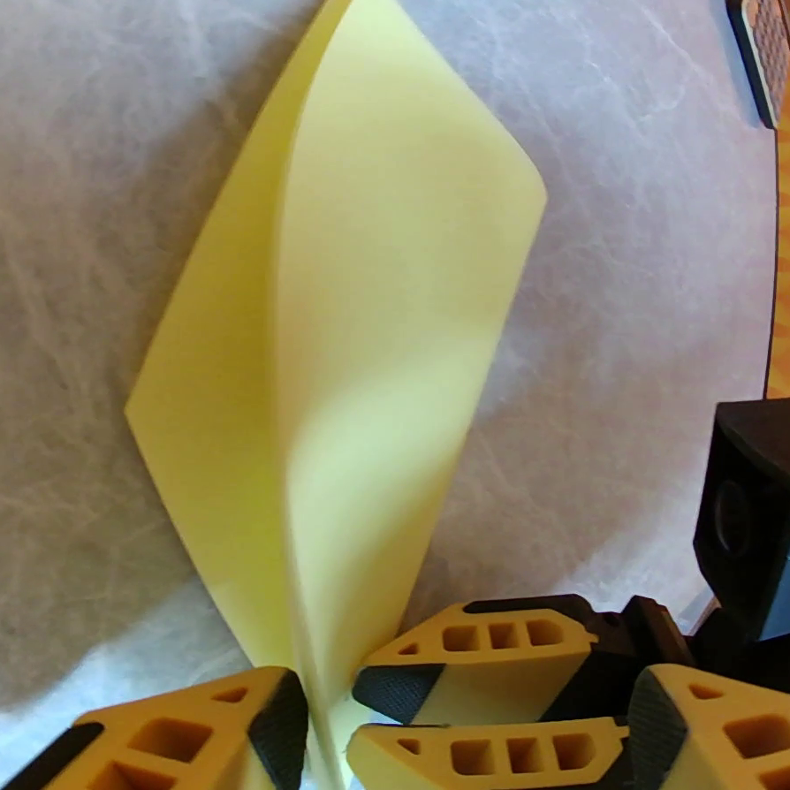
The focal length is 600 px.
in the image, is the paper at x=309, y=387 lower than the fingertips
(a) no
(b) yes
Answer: a
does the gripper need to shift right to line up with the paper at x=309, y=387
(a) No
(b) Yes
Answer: a
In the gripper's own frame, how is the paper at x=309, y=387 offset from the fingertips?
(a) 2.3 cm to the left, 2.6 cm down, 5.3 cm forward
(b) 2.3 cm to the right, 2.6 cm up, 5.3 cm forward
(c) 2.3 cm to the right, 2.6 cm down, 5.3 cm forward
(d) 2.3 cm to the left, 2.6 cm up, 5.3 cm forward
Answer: d
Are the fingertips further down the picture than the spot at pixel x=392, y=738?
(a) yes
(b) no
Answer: b
